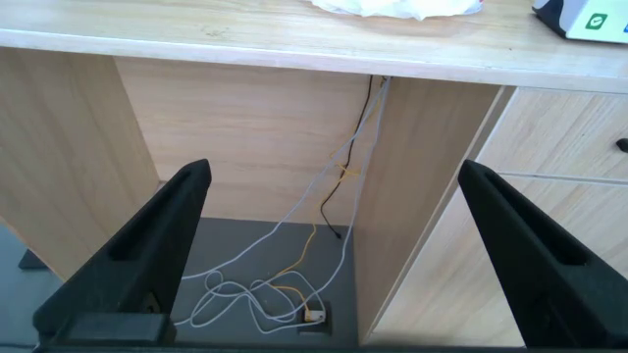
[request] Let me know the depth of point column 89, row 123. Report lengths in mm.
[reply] 834 millimetres
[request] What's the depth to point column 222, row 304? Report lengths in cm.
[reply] 115.9 centimetres
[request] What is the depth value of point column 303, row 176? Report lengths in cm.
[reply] 119.5 centimetres
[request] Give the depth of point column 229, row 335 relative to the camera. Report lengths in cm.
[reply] 109.6 centimetres
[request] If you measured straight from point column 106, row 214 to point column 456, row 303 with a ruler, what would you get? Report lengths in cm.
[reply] 92.8 centimetres
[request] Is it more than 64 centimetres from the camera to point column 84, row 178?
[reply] yes
